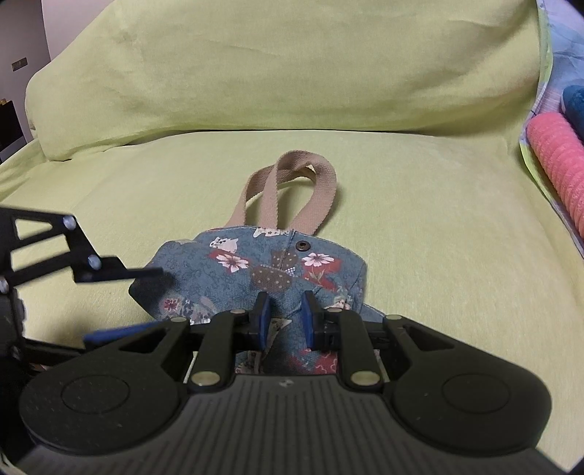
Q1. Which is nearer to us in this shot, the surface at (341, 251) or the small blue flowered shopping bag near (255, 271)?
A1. the small blue flowered shopping bag near (255, 271)

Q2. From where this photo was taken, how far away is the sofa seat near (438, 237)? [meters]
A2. 0.244 m

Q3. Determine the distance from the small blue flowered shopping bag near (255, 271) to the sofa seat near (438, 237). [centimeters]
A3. 19.3 cm

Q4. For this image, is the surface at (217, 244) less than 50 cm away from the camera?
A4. yes

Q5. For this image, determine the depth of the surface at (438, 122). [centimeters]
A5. 41.1 cm

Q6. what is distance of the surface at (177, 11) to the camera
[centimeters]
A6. 38.1 cm

